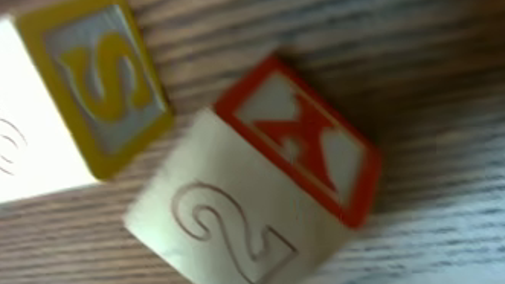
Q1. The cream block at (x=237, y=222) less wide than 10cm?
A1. yep

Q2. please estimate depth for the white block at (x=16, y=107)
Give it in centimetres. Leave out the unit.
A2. 8.0

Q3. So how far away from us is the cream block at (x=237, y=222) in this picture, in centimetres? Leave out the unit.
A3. 7.8

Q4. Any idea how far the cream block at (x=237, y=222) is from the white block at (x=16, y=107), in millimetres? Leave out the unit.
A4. 41

